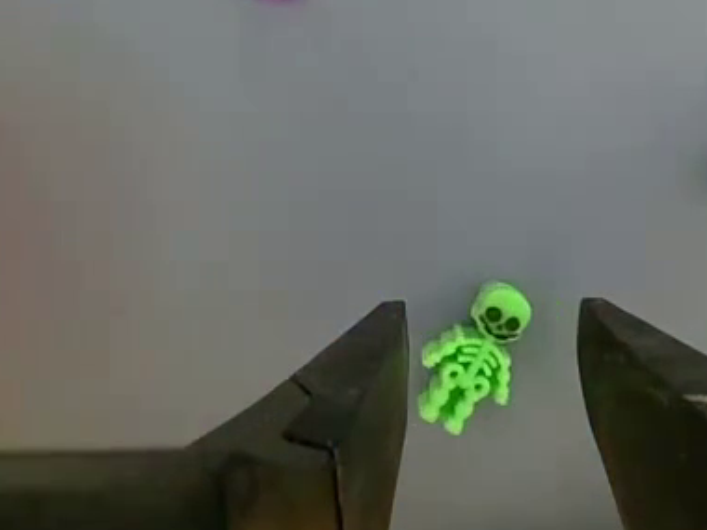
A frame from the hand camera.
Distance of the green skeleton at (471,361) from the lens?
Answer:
About 129 mm.
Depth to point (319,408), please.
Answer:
About 69 mm.
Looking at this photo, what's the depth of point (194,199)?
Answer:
About 137 mm.
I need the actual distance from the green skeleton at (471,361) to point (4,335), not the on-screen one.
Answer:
About 104 mm.
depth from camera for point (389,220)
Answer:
About 135 mm.
